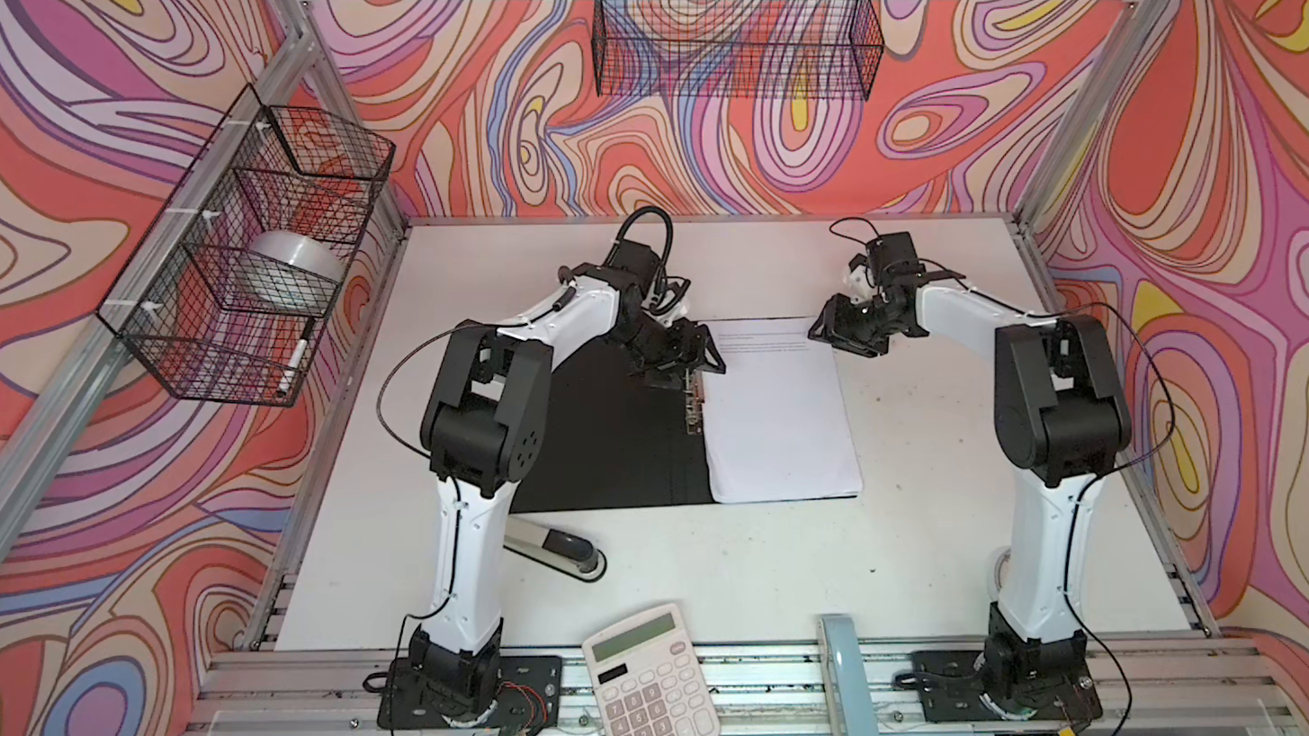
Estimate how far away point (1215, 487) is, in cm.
83.7
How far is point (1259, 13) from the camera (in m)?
0.773
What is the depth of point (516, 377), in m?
0.570
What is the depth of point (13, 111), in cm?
55.2
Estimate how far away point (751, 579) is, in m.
0.840
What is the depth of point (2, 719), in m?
0.532
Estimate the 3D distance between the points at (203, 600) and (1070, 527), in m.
0.931
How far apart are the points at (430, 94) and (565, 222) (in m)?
0.331
